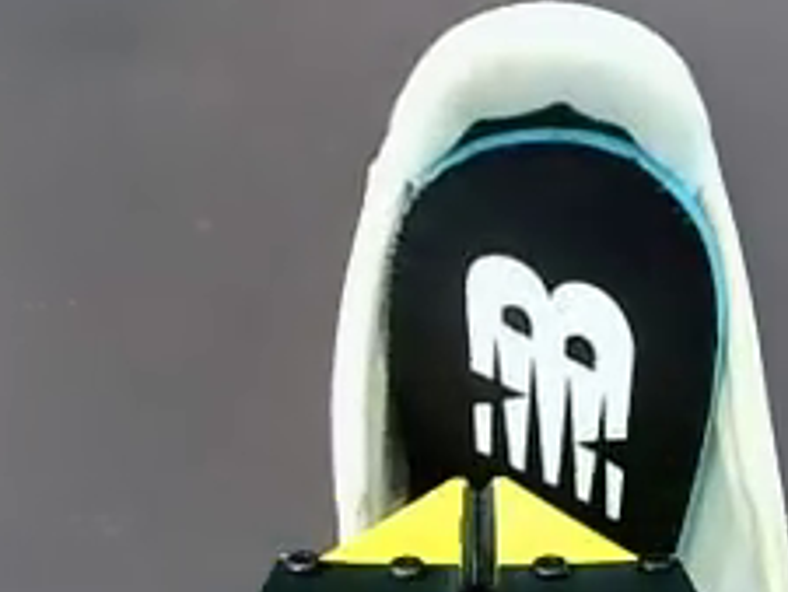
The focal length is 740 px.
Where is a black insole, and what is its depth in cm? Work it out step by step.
Pixel: (551, 334)
Opposite edges: (390, 343), (716, 343)
Apparent size = 716 − 390 = 326 px
Real size ≈ 5.5 cm
Depth = focal length × real size / apparent size = 740 × 5.5 / 326 = 12.5 cm
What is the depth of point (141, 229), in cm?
21.3
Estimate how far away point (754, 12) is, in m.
0.225
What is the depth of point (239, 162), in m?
0.216
